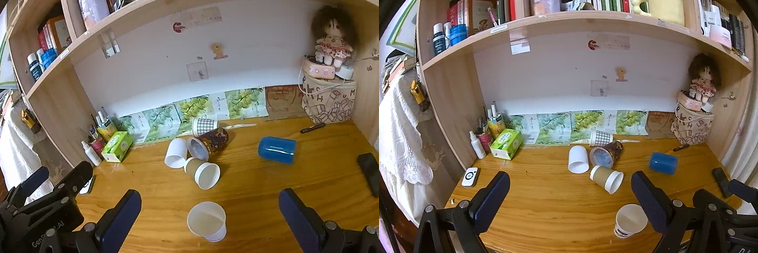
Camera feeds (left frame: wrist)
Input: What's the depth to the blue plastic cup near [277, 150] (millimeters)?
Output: about 423 mm
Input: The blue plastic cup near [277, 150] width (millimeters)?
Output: about 67 mm
